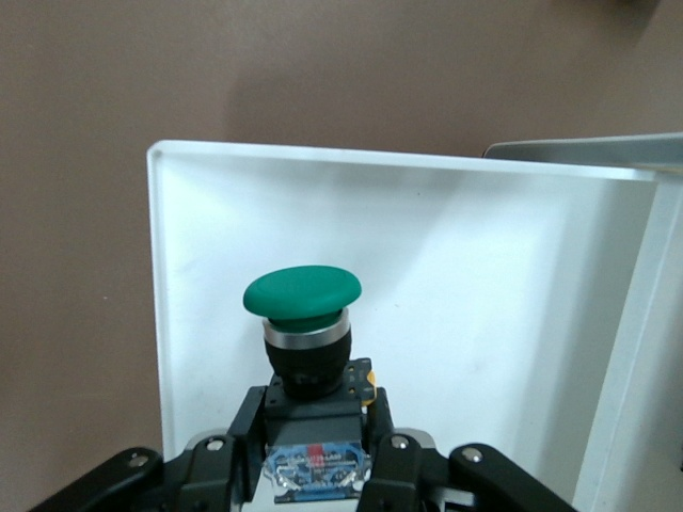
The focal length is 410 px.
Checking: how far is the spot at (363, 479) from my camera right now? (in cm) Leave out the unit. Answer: 14
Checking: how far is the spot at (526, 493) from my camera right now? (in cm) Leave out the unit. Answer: 9
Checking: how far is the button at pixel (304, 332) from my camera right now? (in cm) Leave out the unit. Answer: 13
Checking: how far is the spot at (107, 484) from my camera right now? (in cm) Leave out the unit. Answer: 10
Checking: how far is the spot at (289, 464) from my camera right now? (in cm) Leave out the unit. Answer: 13
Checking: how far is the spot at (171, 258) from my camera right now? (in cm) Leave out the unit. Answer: 21
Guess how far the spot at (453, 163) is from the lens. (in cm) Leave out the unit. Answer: 20
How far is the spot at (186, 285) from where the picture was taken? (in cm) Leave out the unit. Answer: 22
